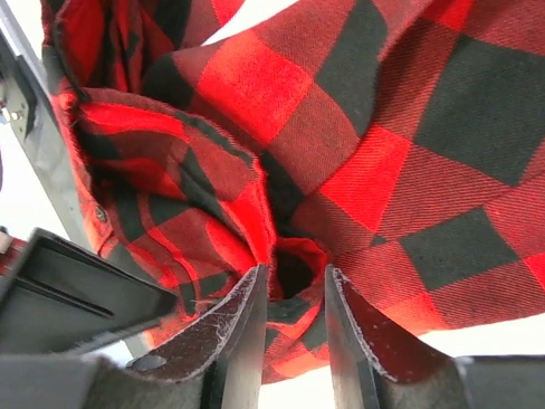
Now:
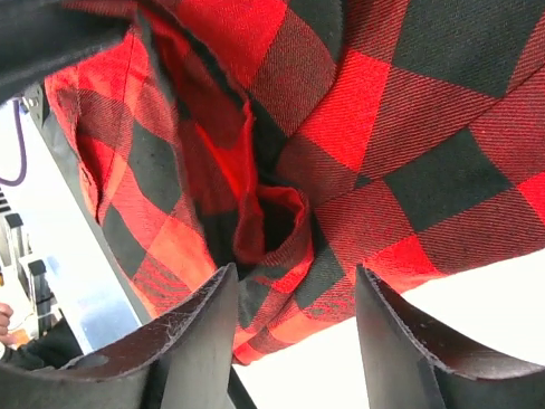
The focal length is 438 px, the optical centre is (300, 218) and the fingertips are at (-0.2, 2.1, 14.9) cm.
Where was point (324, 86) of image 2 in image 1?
[345, 154]
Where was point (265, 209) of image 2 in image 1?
[279, 258]
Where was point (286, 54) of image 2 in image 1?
[308, 122]
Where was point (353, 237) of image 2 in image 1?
[366, 290]
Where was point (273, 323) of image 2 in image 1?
[277, 362]
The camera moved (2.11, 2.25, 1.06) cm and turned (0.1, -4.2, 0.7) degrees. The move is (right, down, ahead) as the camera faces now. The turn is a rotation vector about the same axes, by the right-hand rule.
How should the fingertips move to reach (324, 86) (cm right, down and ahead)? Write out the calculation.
Same point in image 1: (345, 154)
Lens distortion: small
Without the rotation = (345, 154) rotated by (-0.1, 4.2, -0.7) degrees = (377, 153)
Disparity in y = 153 - 86 = 67 px
Pixels from centre = 153 - 218 = -65 px
Depth = (focal length * move down - pixels from centre * move ahead) / disparity = (438 * 2.25 - (-65) * 1.06) / 67 = (985.5 - (-68.9)) / 67 = 1054.4 / 67 = 15.7 cm
Right of the camera = (x - centre x) * depth / focal length = (324 - 300) * 15.7 / 438 = 0.9 cm
Down from the camera = (y - centre y) * depth / focal length = (86 - 218) * 15.7 / 438 = -4.7 cm
From the fingertips = (right, down, depth) - fingertips = (0.9, -4.7, 15.7) - (-0.2, 2.1, 14.9) = (1.1, -6.8, 0.8) cm
Is that point where the fingertips would close? no
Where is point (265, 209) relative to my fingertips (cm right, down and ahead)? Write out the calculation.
Same point in image 1: (279, 258)
Lens distortion: small
Without the rotation = (279, 258) rotated by (-0.1, 4.2, -0.7) degrees = (312, 259)
Disparity in y = 259 - 209 = 50 px
Pixels from centre = 259 - 218 = 41 px
Depth = (focal length * move down - pixels from centre * move ahead) / disparity = (438 * 2.25 - 41 * 1.06) / 50 = (985.5 - 43.46) / 50 = 942.04 / 50 = 18.8 cm
Right of the camera = (x - centre x) * depth / focal length = (265 - 300) * 18.8 / 438 = -1.5 cm
Down from the camera = (y - centre y) * depth / focal length = (209 - 218) * 18.8 / 438 = -0.4 cm
From the fingertips = (right, down, depth) - fingertips = (-1.5, -0.4, 18.8) - (-0.2, 2.1, 14.9) = (-1.3, -2.5, 3.9) cm
Is that point where the fingertips would close? no
